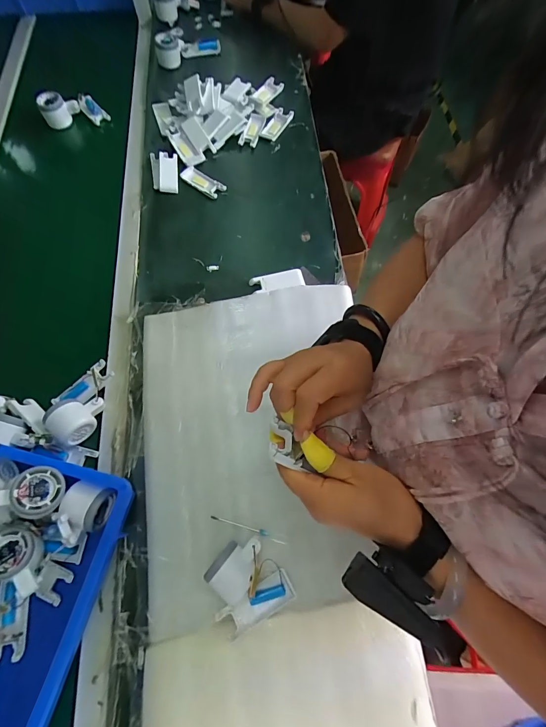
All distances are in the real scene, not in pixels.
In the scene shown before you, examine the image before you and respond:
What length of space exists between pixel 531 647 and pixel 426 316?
25.5 cm

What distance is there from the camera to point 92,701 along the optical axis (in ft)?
1.40

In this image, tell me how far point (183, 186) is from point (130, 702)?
2.835ft

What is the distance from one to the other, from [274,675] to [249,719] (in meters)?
0.05

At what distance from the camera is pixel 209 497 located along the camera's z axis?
509 mm

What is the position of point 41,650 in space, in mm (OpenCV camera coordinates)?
(-297, 368, 436)

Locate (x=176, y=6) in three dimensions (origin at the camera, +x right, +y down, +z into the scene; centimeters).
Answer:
(-26.1, -97.0, 92.3)

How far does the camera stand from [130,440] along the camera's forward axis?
0.54 m

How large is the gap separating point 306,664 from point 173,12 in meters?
1.48

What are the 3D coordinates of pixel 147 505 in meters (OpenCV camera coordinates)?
(-0.187, 0.211, 0.504)

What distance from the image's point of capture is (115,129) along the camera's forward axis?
0.82 meters

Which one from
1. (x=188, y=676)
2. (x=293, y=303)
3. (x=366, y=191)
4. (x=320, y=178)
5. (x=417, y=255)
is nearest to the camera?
(x=417, y=255)

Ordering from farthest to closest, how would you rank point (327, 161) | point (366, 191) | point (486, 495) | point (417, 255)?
point (366, 191) > point (327, 161) > point (417, 255) > point (486, 495)

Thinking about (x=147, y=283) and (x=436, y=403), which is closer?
(x=436, y=403)

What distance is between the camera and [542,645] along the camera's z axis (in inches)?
9.70

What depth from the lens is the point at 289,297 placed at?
634 mm

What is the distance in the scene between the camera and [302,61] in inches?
35.25

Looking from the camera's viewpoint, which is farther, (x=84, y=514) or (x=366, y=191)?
(x=366, y=191)

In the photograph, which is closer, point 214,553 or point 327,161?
point 214,553

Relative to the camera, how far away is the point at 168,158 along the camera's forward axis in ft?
2.42

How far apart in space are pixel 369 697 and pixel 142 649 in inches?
11.62

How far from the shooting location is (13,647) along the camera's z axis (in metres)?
0.43

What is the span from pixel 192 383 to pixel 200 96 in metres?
0.67
